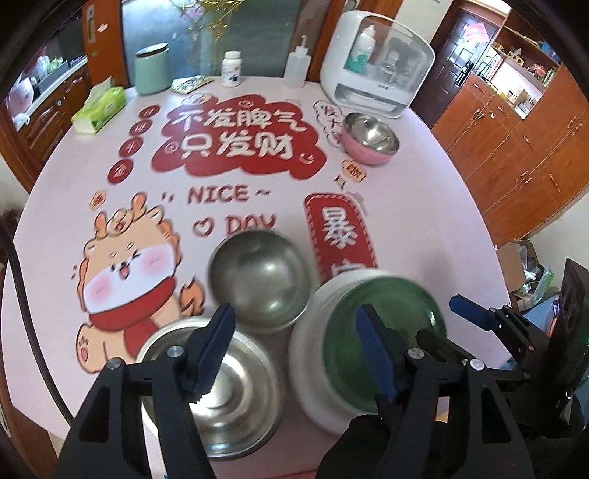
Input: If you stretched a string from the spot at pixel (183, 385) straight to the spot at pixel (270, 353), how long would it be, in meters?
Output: My estimate is 0.194 m.
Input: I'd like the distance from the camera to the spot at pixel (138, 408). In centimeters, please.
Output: I'd estimate 5.7 cm.
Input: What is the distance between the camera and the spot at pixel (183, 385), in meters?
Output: It's about 0.063 m away.
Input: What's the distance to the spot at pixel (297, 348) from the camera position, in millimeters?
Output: Looks like 234 mm.
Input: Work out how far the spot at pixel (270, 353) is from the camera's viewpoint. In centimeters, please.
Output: It's roughly 24.3 cm from the lens.
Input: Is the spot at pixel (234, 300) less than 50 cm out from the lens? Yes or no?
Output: Yes.
